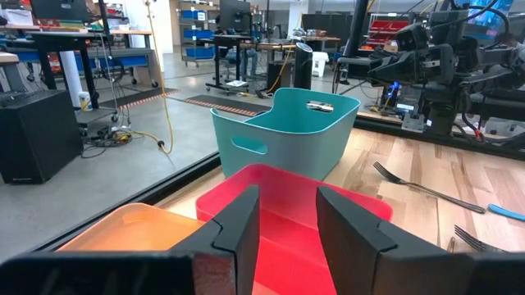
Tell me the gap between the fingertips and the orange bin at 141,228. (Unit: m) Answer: Around 0.212 m to the orange bin at 141,228.
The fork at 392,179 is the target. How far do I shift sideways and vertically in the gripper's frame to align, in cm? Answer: Move the gripper 21.9 cm right and 15.7 cm down.
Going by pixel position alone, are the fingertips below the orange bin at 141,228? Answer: No.
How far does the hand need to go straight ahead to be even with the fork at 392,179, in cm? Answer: The fork at 392,179: 33.5 cm.
